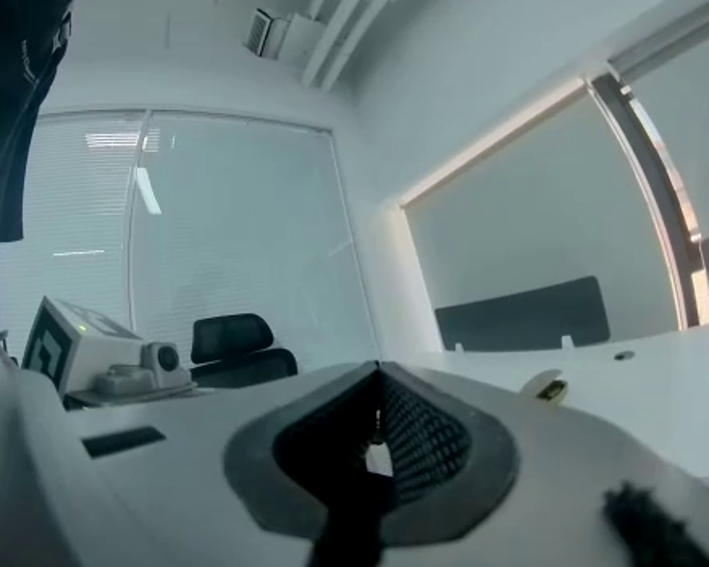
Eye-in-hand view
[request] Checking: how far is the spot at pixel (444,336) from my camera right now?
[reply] Around 1242 millimetres.
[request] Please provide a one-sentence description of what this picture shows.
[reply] The picture shows a wide-angle view of a pale room with a dark, mesh-textured object in the foreground, a white box bearing a black-and-white pattern, a black chair, a white desk surface with a dark divider panel, and large windows or glass panels.
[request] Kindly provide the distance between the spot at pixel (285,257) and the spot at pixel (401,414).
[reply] Around 1209 millimetres, point to point.
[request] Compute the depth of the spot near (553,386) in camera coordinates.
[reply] Somewhere near 508 millimetres.
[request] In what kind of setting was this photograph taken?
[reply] An office-like room
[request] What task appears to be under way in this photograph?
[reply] No specific task can be determined, although a device with a dark, mesh-textured part is in the foreground.
